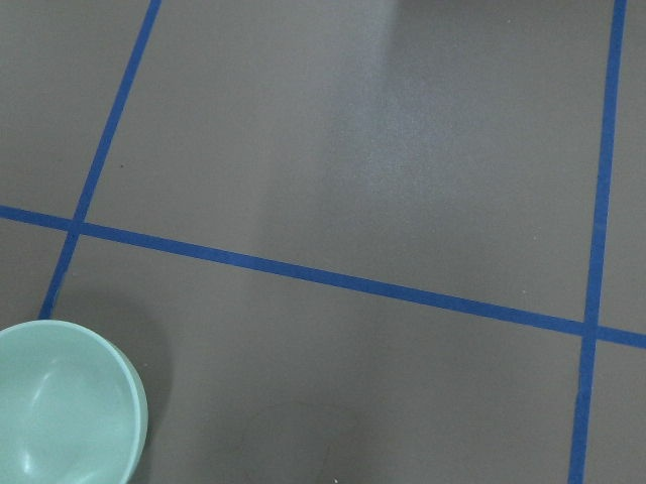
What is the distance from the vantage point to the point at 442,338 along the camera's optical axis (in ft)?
1.129

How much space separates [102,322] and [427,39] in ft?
1.151

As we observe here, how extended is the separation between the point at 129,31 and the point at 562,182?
1.273 ft

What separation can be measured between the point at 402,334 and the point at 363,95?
19.7cm

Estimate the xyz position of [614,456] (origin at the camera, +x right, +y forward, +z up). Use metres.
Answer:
(0.203, 0.323, -0.151)

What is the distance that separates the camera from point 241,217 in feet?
1.215

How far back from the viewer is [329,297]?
35.4 centimetres

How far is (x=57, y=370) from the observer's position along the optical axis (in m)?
0.339

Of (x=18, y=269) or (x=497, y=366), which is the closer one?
(x=497, y=366)

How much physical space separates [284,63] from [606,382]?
353 mm

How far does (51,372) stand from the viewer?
33.9 cm

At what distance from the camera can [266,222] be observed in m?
0.369

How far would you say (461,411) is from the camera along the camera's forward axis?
0.333 m

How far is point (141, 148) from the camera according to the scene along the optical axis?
1.269 feet

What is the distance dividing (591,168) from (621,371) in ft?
0.507

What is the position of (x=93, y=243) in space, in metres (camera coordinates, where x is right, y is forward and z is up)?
(-0.183, 0.371, -0.003)

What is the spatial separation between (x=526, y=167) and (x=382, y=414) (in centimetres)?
22.1

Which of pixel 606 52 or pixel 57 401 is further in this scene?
pixel 606 52

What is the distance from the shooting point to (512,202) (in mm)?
363

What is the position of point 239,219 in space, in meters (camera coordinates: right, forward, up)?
(-0.066, 0.370, 0.017)
